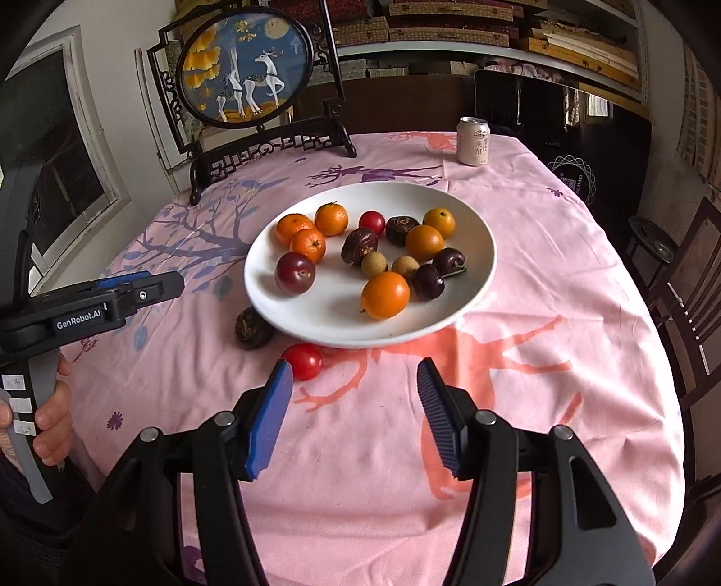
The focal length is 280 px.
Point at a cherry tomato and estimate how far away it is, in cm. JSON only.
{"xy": [303, 362], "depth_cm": 20.1}
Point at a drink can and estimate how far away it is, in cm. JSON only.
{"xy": [473, 140], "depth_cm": 42.0}
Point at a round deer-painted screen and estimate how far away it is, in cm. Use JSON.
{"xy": [245, 75], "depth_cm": 42.2}
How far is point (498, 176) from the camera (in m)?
0.402
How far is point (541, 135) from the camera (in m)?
1.867
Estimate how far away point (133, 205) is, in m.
1.022
